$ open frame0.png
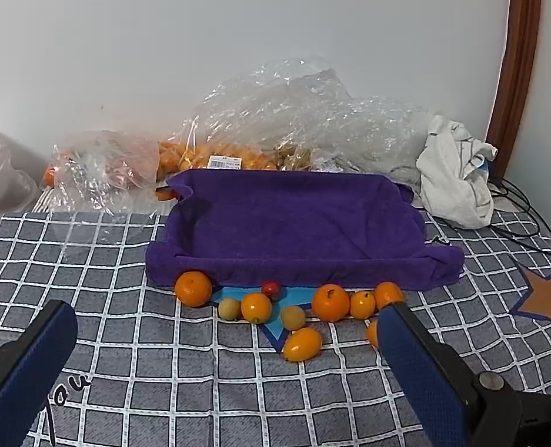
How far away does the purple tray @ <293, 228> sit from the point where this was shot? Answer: around 20 inches
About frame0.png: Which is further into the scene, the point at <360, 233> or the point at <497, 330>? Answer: the point at <360, 233>
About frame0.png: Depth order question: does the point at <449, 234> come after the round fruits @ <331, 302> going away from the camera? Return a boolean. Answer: true
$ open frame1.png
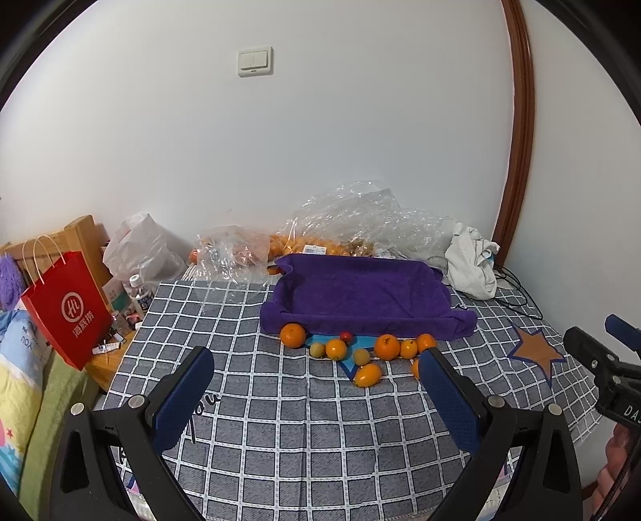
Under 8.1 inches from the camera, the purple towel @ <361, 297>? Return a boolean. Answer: false
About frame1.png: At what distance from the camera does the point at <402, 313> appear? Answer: around 18 inches
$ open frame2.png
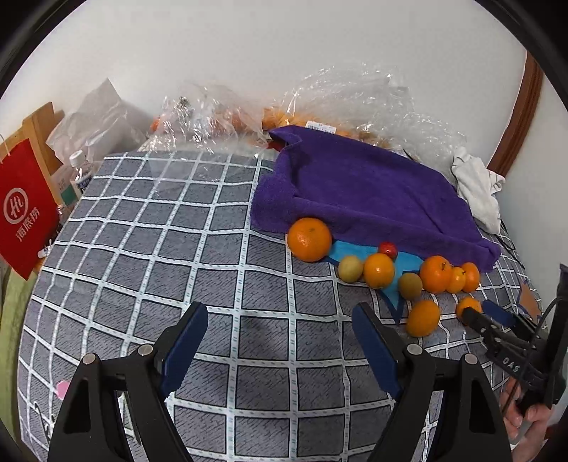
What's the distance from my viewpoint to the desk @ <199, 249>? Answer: around 8 inches
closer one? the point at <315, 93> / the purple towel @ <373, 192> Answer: the purple towel @ <373, 192>
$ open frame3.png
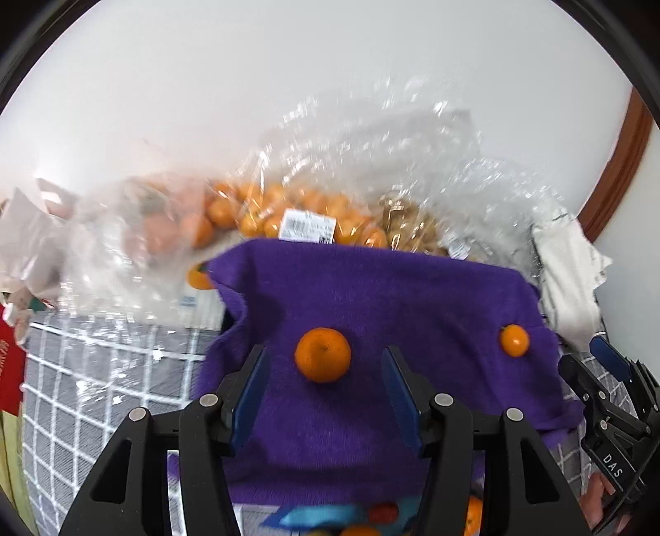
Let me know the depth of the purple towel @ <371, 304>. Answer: around 9 inches
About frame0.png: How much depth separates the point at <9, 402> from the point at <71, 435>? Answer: around 8 inches
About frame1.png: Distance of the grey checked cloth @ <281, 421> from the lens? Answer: around 11 inches
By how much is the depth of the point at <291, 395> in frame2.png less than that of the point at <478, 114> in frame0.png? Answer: 24 inches
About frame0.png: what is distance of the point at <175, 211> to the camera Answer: around 18 inches
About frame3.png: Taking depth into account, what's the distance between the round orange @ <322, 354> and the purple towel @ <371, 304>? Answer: around 3 inches
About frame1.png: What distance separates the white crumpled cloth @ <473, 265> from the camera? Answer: around 20 inches
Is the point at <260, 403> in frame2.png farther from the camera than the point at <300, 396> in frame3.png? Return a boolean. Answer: false
